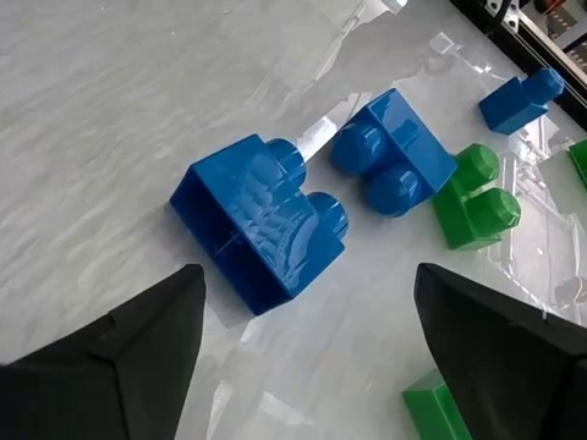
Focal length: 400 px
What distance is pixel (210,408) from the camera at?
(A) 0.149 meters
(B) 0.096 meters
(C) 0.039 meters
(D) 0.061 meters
(A) 0.149 meters
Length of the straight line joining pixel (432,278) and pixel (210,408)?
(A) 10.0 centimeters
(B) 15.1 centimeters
(A) 10.0 centimeters
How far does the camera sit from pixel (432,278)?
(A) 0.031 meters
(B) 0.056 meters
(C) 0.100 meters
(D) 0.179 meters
(C) 0.100 meters
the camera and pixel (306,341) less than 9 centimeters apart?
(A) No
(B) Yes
(A) No
